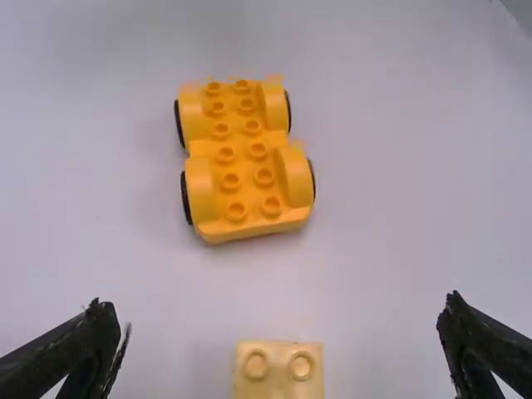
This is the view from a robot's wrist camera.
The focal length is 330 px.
alignment offset from the gripper axis to the pale yellow two-by-two brick:
right: 0 cm, down: 3 cm
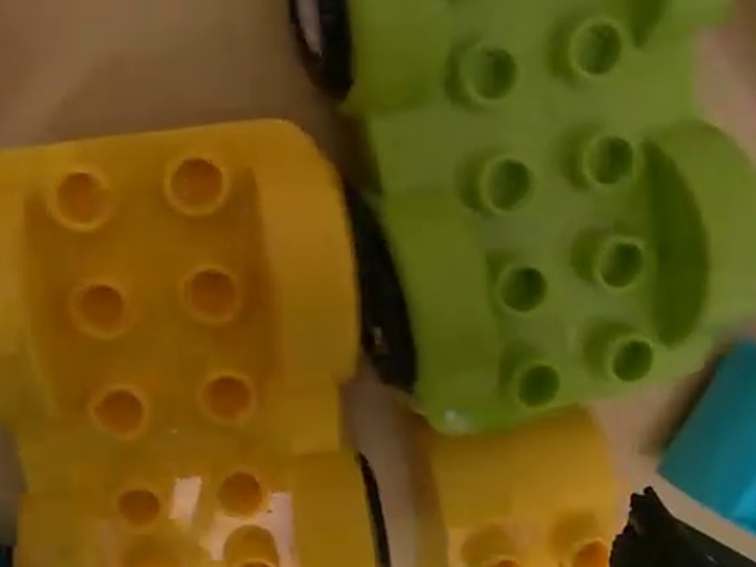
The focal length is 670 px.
alignment offset from the gripper axis to the yellow block at pixel x=524, y=548:
right: 4 cm, down: 2 cm
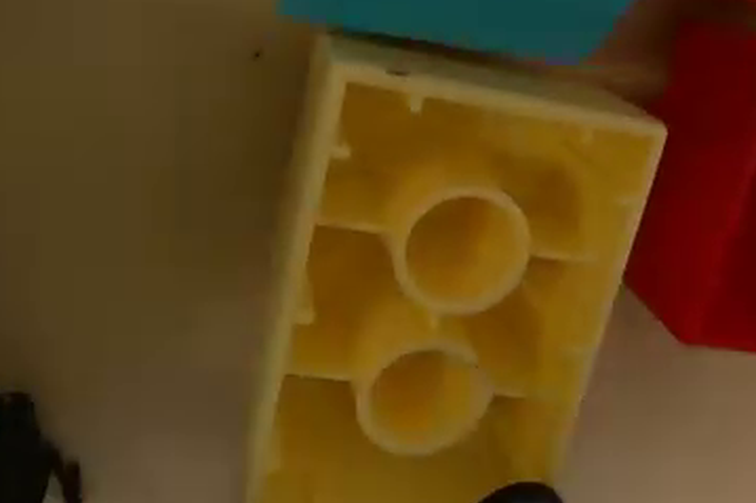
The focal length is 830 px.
alignment offset from the gripper axis to the light yellow brick:
right: 0 cm, up: 2 cm
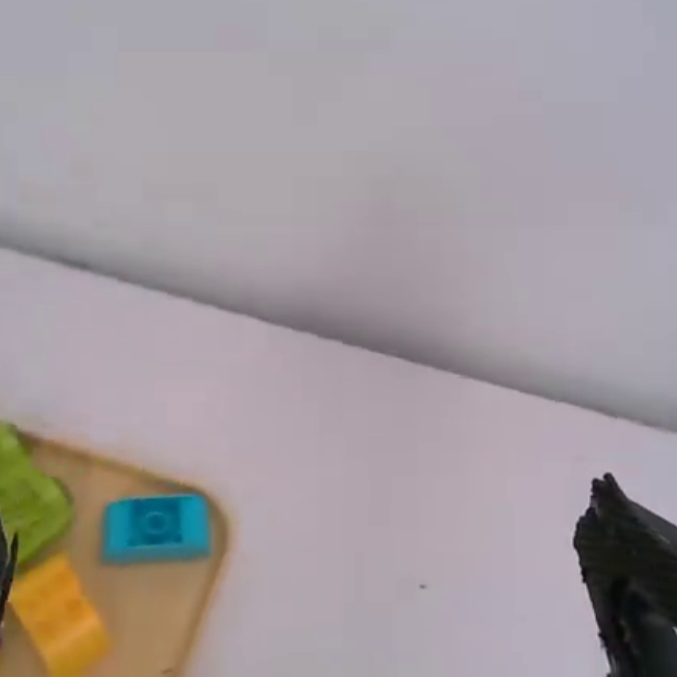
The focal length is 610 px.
alignment offset from the gripper axis to the yellow block at pixel x=60, y=615:
left: 11 cm, down: 21 cm
